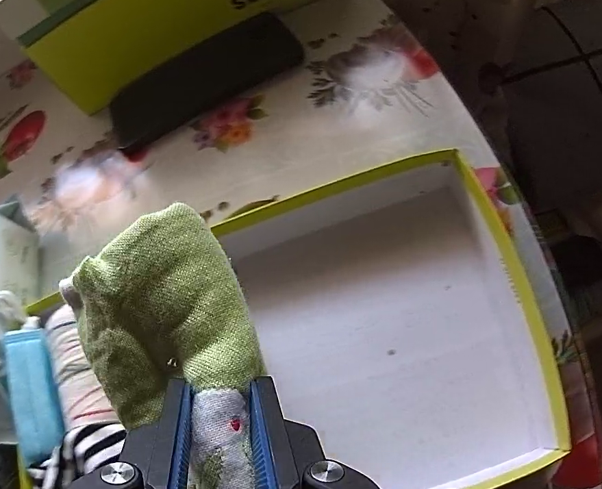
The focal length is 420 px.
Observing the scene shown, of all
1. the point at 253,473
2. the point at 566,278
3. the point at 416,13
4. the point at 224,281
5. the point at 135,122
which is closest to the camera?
the point at 253,473

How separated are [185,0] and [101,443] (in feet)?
1.043

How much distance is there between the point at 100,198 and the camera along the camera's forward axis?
0.295 meters

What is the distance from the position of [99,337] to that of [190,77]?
254 millimetres

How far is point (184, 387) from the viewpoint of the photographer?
11.1 centimetres

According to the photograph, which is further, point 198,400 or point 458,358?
point 458,358

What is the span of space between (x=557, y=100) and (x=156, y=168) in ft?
1.450

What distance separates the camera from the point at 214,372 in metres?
0.114

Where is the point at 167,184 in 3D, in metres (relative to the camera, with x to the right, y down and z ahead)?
(-0.092, -0.043, 0.283)

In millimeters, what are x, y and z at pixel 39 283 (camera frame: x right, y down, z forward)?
(-196, 27, 273)

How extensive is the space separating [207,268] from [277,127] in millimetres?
177

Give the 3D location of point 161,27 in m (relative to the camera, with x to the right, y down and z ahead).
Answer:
(-0.106, -0.183, 0.303)

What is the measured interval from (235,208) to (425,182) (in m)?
0.116

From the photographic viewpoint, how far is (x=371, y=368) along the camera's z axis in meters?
0.198

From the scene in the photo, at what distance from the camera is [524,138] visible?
16.81 inches

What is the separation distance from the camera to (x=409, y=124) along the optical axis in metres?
0.255

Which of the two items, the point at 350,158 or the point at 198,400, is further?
the point at 350,158

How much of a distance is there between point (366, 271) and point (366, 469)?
0.099 meters

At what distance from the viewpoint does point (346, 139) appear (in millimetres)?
261

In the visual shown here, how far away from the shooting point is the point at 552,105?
411 millimetres

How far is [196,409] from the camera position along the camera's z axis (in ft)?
0.359

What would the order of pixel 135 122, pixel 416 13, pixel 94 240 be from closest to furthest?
pixel 94 240, pixel 135 122, pixel 416 13

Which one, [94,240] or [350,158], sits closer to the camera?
[350,158]
